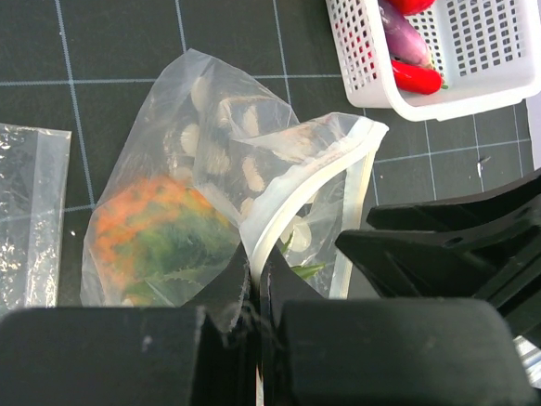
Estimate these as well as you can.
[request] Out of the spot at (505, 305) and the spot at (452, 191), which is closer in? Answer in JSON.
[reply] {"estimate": "spot at (505, 305)"}
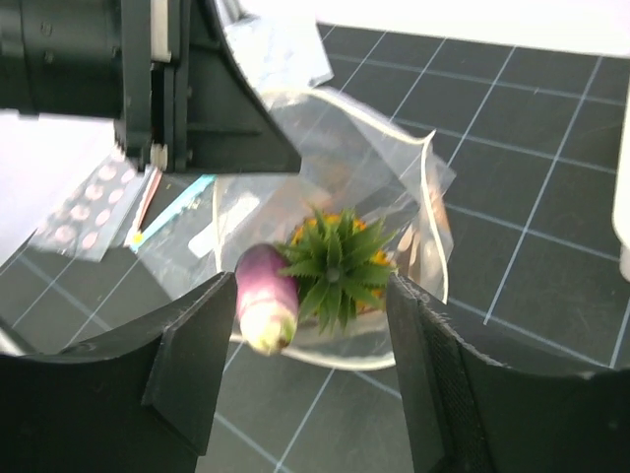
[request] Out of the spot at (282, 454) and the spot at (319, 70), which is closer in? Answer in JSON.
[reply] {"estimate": "spot at (282, 454)"}
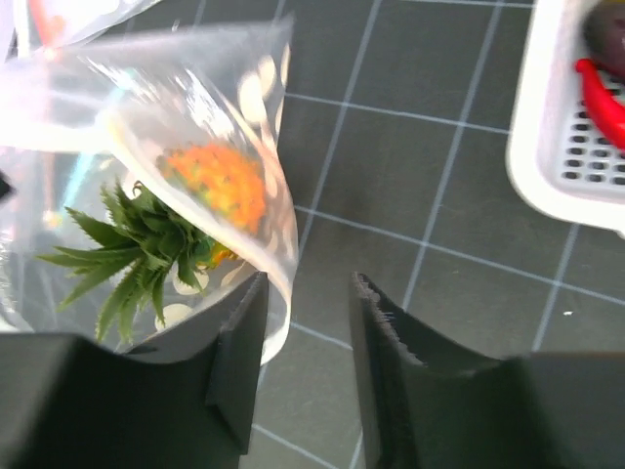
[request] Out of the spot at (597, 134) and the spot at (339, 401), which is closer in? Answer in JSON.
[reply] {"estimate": "spot at (597, 134)"}
